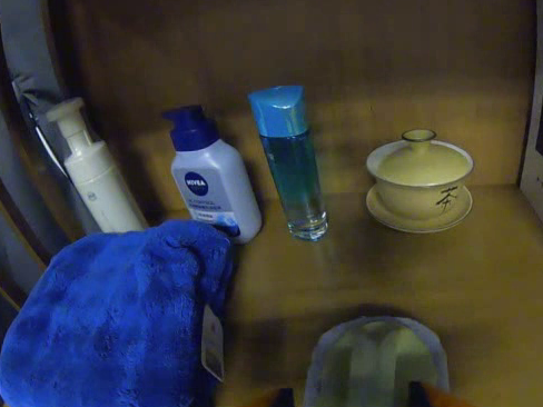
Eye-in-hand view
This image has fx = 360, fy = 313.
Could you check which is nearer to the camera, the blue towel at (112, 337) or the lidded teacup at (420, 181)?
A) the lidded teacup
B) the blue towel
B
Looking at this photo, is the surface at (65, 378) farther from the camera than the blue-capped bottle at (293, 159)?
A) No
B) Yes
A
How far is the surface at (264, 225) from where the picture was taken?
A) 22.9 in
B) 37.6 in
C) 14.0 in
C
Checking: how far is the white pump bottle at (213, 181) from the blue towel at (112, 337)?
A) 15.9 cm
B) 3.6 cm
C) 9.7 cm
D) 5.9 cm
A
